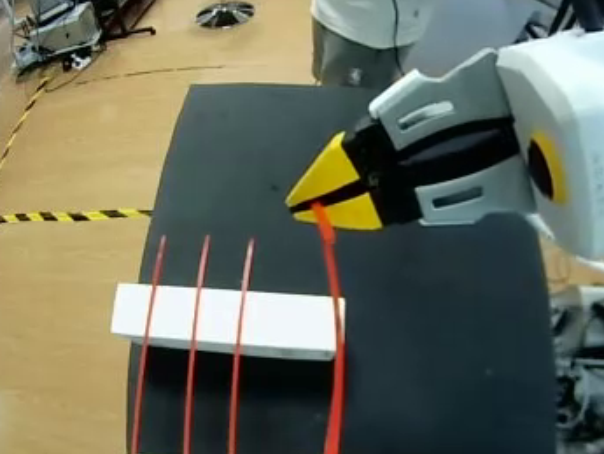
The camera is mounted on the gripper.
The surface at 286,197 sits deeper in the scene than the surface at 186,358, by 12.1 cm.
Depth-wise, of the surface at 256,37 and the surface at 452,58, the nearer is the surface at 452,58.
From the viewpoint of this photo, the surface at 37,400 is 108.8 cm away.
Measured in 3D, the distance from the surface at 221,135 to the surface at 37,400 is 129.6 cm.
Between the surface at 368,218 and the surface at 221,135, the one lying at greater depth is the surface at 221,135.
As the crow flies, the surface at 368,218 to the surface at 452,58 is 186.6 cm.
